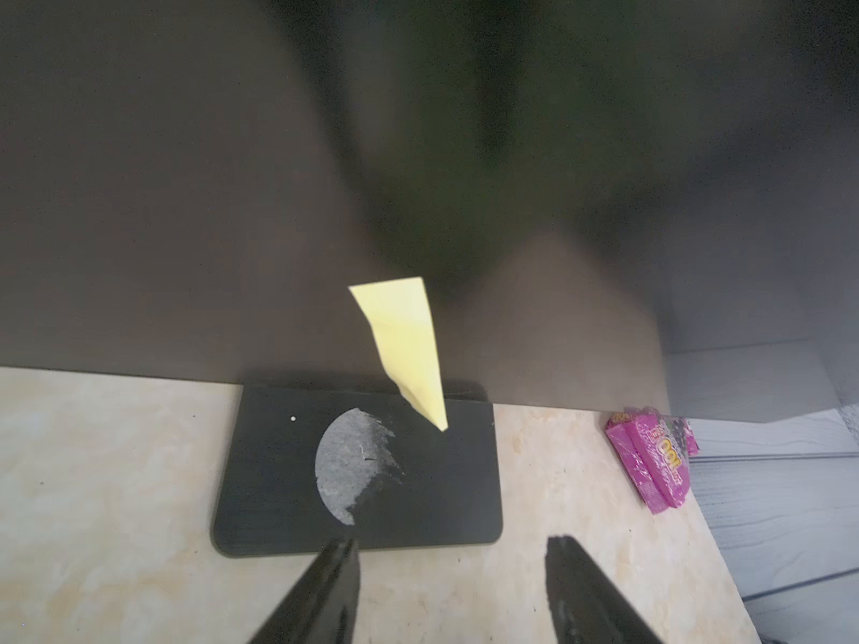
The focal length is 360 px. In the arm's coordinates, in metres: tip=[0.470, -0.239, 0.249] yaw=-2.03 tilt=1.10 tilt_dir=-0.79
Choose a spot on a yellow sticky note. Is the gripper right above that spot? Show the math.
Yellow sticky note: pixel (416, 363)
Spot straight below the gripper: (271, 553)
Gap right in the image ~ -0.003 m
Gap up in the image ~ 0.050 m
Image right, in the arm's axes = (cos(yaw), sin(yaw)) = (cos(-2.03), sin(-2.03)) = (-0.443, -0.896)
Image up, in the arm's axes = (-sin(yaw), cos(yaw)) = (0.896, -0.443)
Move = gap right * image right + gap up * image up = -0.003 * (-0.443, -0.896) + 0.050 * (0.896, -0.443) = (0.046, -0.019) m
Goal = tip + move = (0.470, -0.239) + (0.046, -0.019) = (0.516, -0.258) m
Length of the move = sqrt(0.046**2 + (-0.019)**2) = 0.050 m
Lined up (within 0.02 m)? 0.050 >= 0.02, so no
